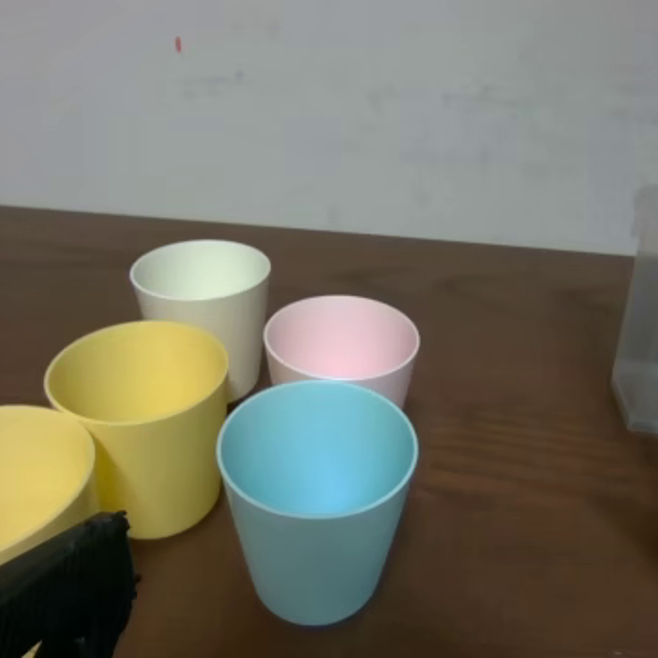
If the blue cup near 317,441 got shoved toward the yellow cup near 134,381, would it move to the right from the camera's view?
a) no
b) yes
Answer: a) no
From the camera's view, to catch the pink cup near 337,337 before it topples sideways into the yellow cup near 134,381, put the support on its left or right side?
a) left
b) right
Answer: a) left
